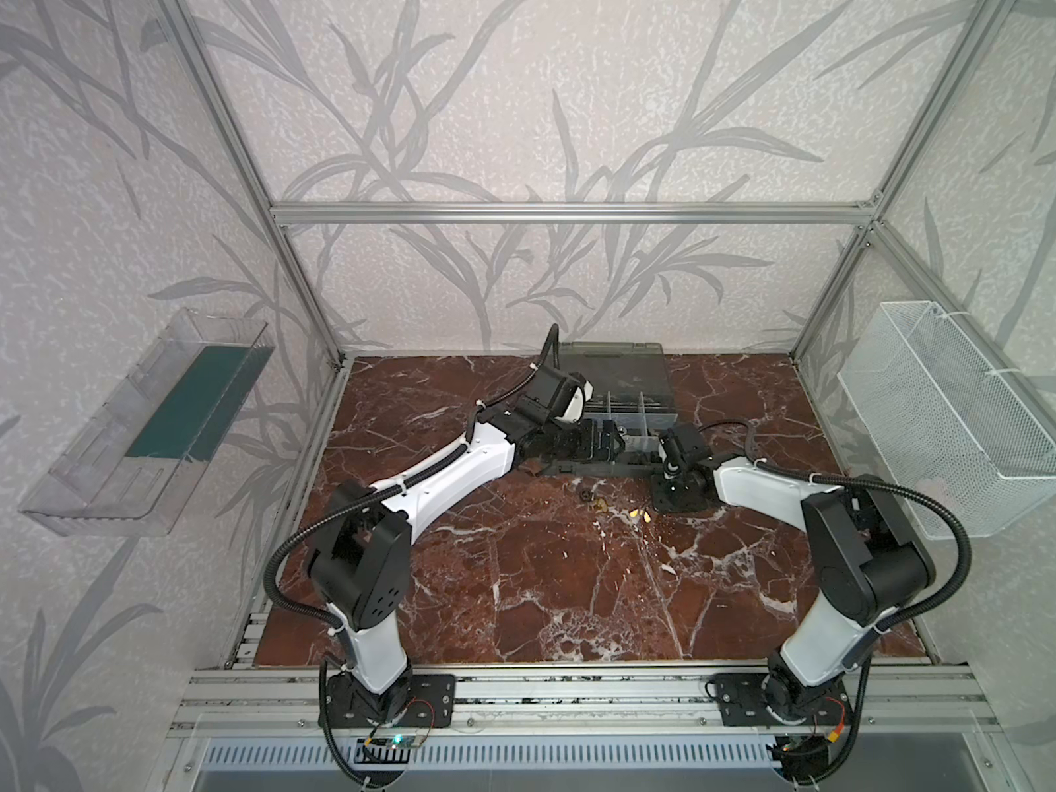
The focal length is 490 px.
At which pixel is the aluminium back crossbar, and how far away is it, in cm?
(852, 213), 96.6 cm
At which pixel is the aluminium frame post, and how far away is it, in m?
(829, 295), 1.116 m
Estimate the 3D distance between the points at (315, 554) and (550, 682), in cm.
47.8
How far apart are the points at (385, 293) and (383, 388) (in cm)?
22.5
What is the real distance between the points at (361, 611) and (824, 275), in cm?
114.4
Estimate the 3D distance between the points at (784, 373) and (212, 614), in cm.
130.2
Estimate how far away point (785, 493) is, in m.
0.570
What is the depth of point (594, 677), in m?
0.788
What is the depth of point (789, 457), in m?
1.052
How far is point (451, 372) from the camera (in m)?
1.220
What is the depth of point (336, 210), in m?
0.957
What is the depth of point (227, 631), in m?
0.862
